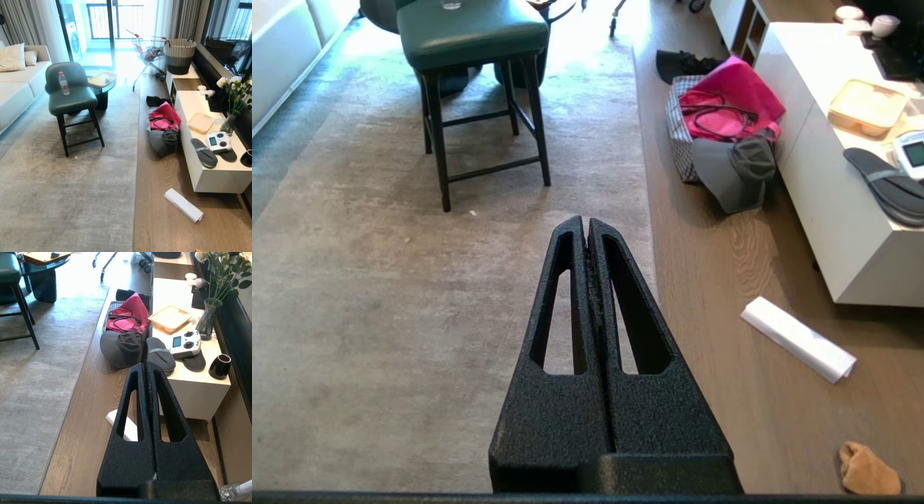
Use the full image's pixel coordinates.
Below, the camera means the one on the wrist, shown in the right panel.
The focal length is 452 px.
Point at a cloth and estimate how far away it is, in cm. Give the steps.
Position in the image: (870, 468)
Edge pixels: (840, 468), (892, 468)
Size in pixels = 892 - 840 = 52 px
Physical size ≈ 12.0 cm
Distance from the camera = focal length · physical size / size in pixels = 452 · 12.0 / 52 = 104.3 cm
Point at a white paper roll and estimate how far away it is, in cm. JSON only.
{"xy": [798, 338], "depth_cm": 127.9}
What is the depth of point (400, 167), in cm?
184.8
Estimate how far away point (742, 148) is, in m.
1.53
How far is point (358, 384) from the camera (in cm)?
123.4
